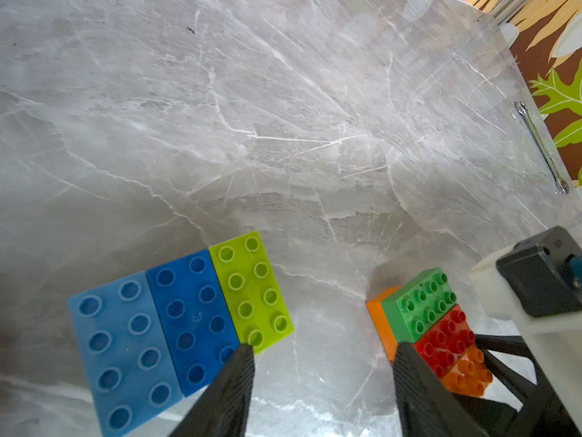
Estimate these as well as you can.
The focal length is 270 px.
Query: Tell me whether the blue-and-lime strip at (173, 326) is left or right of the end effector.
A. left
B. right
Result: A.
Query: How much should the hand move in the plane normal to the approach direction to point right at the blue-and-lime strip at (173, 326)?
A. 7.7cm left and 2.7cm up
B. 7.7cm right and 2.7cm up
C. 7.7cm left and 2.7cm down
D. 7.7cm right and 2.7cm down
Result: C.
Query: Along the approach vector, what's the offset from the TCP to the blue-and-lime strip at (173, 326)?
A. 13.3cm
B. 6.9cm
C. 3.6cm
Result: C.
